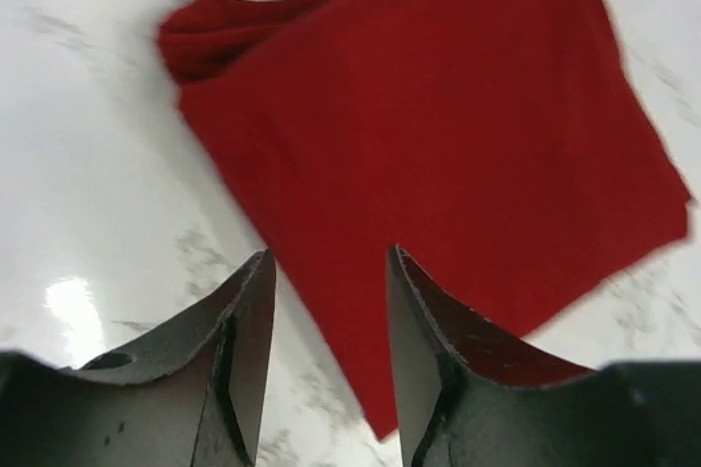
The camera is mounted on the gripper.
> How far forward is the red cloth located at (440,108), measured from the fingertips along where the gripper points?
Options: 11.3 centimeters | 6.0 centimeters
11.3 centimeters
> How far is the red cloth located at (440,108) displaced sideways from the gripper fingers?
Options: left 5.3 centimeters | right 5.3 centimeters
right 5.3 centimeters
